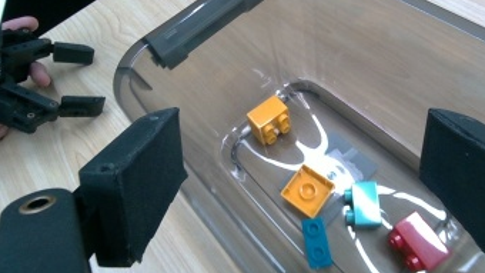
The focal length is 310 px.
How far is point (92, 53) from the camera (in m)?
0.37
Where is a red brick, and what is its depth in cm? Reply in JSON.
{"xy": [418, 239], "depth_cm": 19.9}
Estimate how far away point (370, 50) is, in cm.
22.8
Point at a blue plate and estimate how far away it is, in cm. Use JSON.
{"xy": [317, 242], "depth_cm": 21.7}
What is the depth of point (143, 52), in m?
0.19
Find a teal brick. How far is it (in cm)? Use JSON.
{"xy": [364, 205], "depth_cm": 22.8}
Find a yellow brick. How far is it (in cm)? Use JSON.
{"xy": [271, 120], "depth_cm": 25.9}
